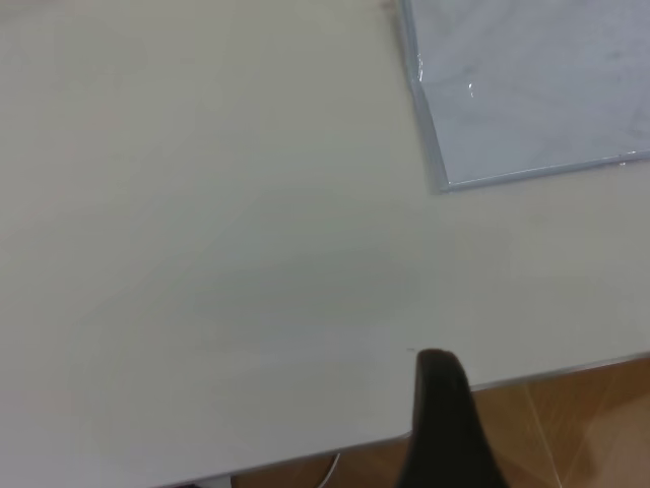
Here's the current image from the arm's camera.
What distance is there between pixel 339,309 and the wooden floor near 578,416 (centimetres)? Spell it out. ninety centimetres
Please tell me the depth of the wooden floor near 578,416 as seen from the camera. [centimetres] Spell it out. one hundred twenty-one centimetres
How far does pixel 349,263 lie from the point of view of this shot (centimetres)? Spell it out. fifty-one centimetres
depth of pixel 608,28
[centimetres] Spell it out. sixty centimetres
